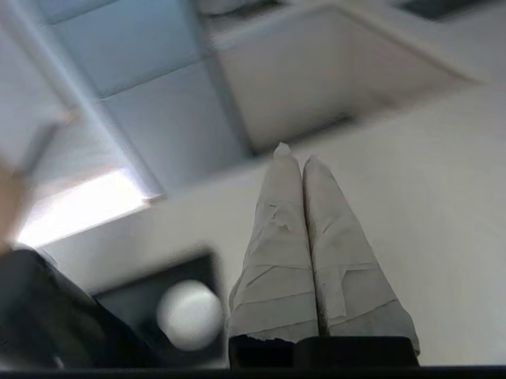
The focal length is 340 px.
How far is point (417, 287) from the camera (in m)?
0.52
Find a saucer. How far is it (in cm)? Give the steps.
Location: (190, 315)
Edges: (168, 337), (213, 293)
Span in the image = sqrt((213 - 168)**2 + (337 - 293)**2) = 63 px
Physical span ~ 9.8 cm
Depth = focal length * physical span / span in the image = 340 * 9.8 / 63 = 52.9 cm
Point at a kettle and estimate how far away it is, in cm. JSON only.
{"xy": [25, 313], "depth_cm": 41.8}
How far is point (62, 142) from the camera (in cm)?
323.1
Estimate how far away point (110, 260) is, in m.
0.73
